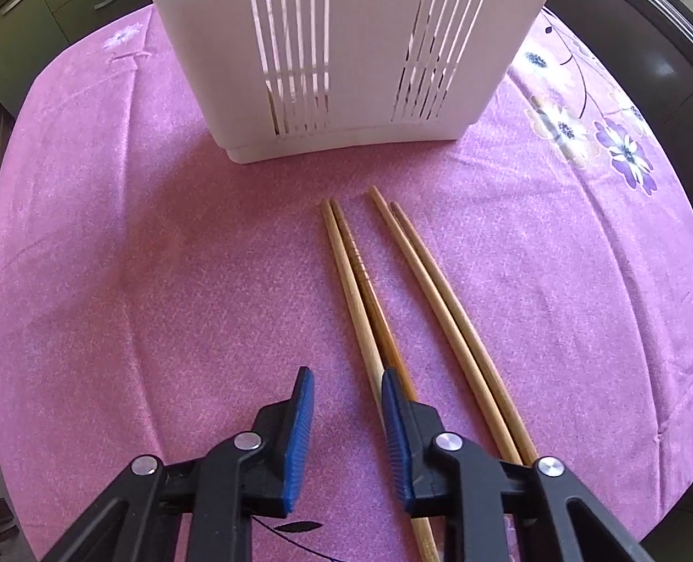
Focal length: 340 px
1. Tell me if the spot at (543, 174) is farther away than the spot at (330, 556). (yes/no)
Yes.
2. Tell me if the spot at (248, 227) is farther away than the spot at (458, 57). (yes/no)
Yes.
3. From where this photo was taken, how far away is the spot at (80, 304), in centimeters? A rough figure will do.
14
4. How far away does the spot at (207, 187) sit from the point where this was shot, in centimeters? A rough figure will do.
16
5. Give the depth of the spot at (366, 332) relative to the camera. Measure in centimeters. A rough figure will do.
14
